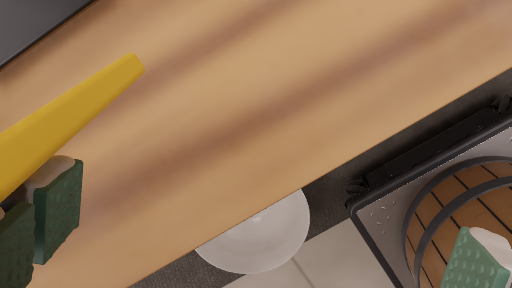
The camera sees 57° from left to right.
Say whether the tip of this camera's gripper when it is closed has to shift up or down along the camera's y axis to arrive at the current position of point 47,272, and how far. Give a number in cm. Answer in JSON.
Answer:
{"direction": "down", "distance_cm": 4.6}

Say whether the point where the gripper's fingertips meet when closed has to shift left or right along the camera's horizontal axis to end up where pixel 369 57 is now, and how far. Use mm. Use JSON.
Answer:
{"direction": "right", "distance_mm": 49}

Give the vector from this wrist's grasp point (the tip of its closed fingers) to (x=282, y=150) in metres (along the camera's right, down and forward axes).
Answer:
(0.009, -0.022, 0.091)

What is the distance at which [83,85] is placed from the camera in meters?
0.107

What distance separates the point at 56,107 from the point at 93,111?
0.013m

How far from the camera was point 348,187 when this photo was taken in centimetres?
117.1

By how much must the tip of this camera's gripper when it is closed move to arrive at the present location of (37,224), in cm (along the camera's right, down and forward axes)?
(-6.0, -0.4, -2.6)

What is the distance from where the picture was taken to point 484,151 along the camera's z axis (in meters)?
1.026

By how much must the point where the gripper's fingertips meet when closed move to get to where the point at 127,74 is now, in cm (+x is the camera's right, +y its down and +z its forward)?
(-4.0, -4.5, -1.3)

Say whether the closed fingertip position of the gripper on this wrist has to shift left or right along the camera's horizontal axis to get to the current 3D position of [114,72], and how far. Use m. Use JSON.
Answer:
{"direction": "left", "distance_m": 0.042}

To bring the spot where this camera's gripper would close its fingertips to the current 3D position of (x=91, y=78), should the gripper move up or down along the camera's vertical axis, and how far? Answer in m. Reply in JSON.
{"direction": "up", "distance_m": 0.041}

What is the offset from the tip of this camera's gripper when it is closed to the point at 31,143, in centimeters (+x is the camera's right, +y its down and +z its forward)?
(-4.1, -2.5, -7.0)

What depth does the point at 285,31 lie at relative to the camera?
219 mm

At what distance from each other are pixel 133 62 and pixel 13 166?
79mm

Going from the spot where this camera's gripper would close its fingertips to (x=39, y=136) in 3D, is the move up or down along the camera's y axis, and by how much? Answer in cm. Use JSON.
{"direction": "up", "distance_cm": 2.6}

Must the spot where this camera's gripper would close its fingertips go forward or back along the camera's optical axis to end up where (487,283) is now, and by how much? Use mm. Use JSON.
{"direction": "back", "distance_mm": 20}

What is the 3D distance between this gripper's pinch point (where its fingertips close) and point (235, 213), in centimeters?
10.5

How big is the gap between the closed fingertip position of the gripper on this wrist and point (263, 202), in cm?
10.1

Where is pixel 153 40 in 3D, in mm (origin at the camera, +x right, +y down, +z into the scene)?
(-48, -48, 220)
